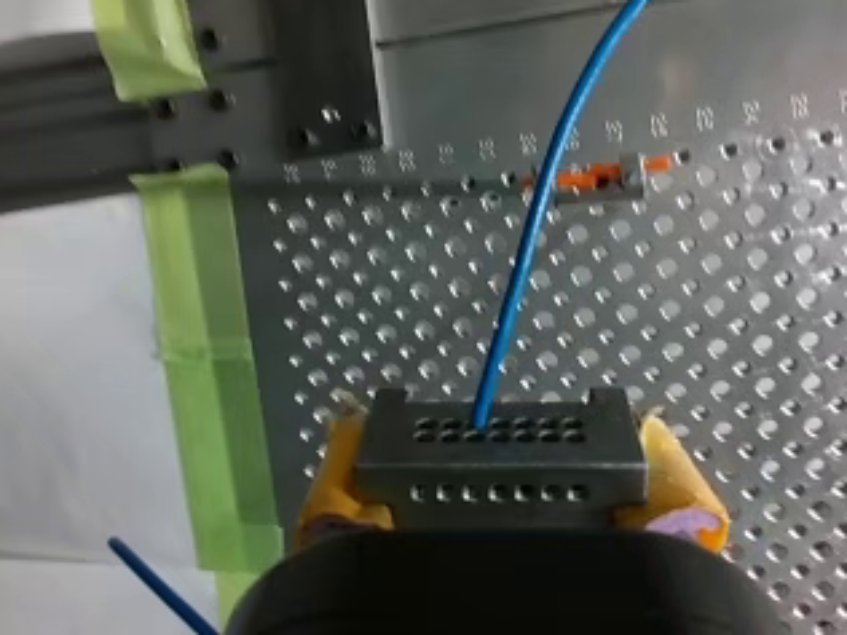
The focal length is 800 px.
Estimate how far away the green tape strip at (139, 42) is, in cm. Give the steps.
Actual size ≈ 4.8 cm
Edges: (102, 49), (192, 33)
Apparent size = √((192 − 102)² + (49 − 33)²) = 91 px
Depth = focal length × actual size ÷ apparent size = 800 × 4.8 ÷ 91 = 42.2 cm
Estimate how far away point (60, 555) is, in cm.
46.8
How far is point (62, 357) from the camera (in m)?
0.45
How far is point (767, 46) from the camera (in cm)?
35.3
